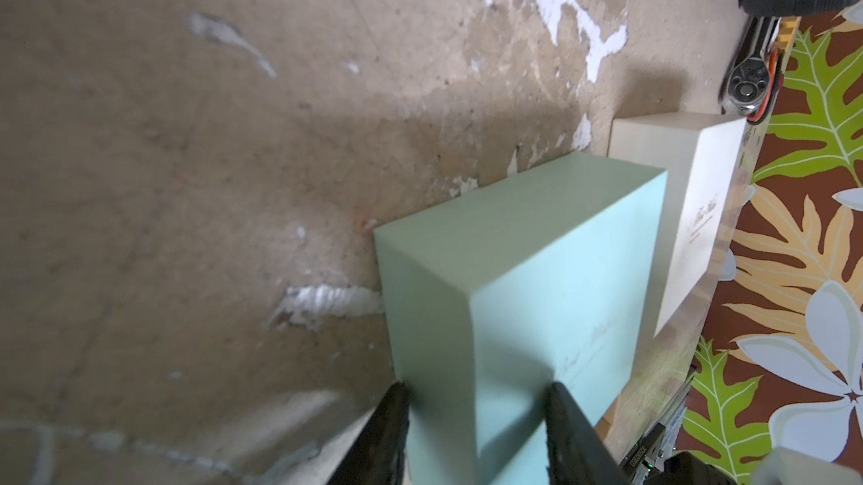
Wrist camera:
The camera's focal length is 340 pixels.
* **up/down move to align with the box @ 516,271 (tool frame) (inches):** up: 2
